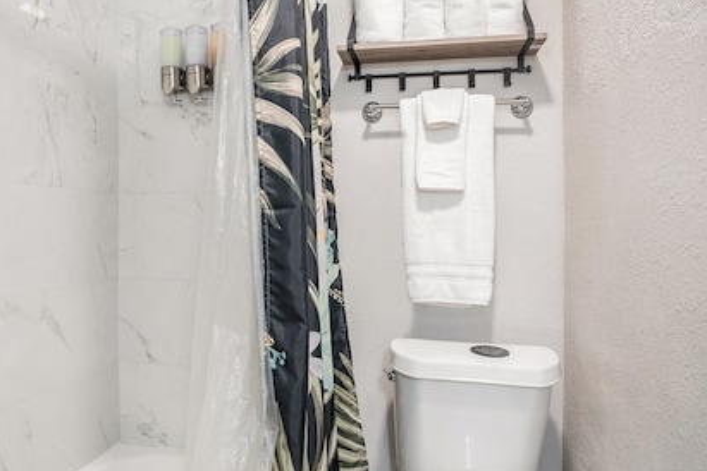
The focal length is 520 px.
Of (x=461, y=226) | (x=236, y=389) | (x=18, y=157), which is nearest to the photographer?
(x=236, y=389)

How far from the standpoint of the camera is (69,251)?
1.53 meters

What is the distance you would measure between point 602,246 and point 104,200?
1.54 metres

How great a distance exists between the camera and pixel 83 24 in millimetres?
1625

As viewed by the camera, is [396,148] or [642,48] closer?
[642,48]

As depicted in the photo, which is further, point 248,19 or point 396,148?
point 396,148

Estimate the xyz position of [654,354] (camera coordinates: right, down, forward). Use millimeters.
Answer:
(589, 239, 1090)

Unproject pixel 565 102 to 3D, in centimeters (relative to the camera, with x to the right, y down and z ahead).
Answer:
(65, -42, 172)

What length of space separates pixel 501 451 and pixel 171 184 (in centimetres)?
135

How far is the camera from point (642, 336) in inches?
45.3

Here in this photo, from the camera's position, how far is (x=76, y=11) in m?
1.59

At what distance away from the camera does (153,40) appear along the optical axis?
1.81 meters

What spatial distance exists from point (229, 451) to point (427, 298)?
764 millimetres

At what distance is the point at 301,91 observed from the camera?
117cm

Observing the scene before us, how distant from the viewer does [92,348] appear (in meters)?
1.64

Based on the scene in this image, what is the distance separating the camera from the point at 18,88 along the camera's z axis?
4.37 feet

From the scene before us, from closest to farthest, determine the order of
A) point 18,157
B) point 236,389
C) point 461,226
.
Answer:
1. point 236,389
2. point 18,157
3. point 461,226

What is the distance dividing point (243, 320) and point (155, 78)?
43.7 inches

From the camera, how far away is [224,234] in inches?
43.9

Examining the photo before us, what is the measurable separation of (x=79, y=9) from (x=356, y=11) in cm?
89

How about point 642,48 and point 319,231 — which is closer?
point 642,48

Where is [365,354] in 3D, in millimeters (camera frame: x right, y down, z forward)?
(35, 416, 1801)

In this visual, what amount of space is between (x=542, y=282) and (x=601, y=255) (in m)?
0.36
